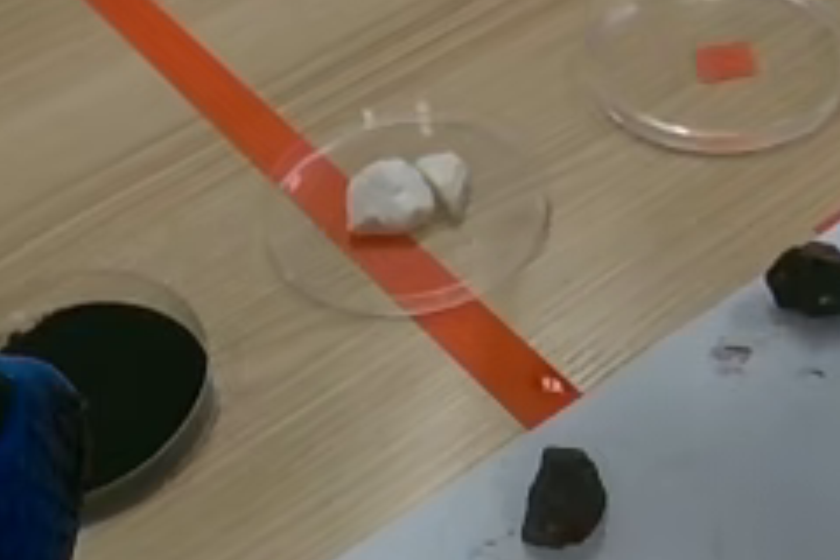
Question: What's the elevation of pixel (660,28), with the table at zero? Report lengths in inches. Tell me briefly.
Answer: Measured up from the table, pixel (660,28) is at 0 inches.

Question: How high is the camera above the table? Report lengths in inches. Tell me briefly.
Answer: The camera is 12 inches above the table.

